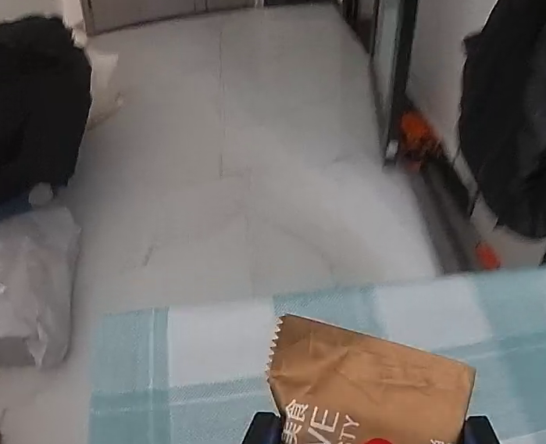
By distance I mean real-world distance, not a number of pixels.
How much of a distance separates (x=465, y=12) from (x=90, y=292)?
951 millimetres

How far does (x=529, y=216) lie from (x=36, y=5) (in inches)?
80.45

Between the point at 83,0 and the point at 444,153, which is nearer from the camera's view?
the point at 444,153

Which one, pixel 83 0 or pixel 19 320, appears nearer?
pixel 19 320

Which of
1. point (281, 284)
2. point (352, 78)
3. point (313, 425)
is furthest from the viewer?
point (352, 78)

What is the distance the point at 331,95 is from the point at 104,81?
2.260 ft

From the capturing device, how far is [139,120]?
4.774 feet

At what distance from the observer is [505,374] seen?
10.70 inches

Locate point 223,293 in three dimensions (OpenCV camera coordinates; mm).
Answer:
(-97, 134, 913)

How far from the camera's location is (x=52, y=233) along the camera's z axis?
0.94 m

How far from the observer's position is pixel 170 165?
1.25 meters

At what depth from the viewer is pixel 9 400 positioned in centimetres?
75.7

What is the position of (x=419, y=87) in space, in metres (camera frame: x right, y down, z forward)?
(0.371, -0.367, 1.212)

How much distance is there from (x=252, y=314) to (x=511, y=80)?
41.9 centimetres

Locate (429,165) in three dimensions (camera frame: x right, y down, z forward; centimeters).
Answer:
(36.2, -14.1, 109.6)

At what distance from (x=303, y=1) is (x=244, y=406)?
235.1cm

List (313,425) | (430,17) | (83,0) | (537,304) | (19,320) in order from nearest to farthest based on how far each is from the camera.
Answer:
1. (313,425)
2. (537,304)
3. (19,320)
4. (430,17)
5. (83,0)

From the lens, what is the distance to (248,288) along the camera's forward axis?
91.6 centimetres

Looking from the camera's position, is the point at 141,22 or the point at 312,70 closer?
the point at 312,70

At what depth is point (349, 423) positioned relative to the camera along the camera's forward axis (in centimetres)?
10.3

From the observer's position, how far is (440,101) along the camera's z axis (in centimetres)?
109.0

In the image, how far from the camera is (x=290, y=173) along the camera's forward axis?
1179 millimetres

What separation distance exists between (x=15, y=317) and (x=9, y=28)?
66.4cm
